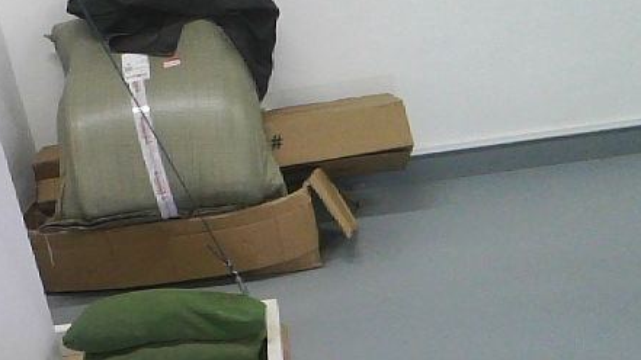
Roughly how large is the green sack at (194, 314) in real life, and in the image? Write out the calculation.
Actual span ~ 45.1 cm
Edges: (70, 327), (265, 308)
Apparent span = sqrt((265 - 70)**2 + (327 - 308)**2) = 196 px
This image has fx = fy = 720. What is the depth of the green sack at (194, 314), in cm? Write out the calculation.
Depth = focal length * actual span / apparent span = 720 * 45.1 / 196 = 165.7 cm
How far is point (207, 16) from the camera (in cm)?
208.9
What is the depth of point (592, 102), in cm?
247.1
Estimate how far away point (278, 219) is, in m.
2.000
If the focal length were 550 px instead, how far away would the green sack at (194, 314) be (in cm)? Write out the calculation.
Depth = focal length * actual span / apparent span = 550 * 45.1 / 196 = 126.6 cm
